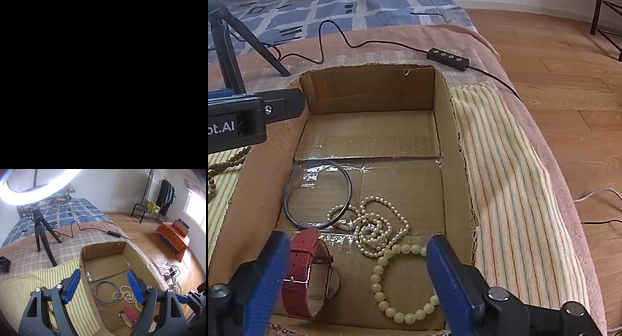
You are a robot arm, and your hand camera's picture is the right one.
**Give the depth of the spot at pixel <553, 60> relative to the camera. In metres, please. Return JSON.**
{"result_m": 1.105}

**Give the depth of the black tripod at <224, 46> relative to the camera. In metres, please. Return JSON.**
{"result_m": 0.287}

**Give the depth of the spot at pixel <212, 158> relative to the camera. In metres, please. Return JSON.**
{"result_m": 0.292}

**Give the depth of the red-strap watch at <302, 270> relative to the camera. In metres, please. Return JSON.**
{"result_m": 0.153}

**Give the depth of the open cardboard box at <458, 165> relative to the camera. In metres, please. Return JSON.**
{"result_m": 0.220}

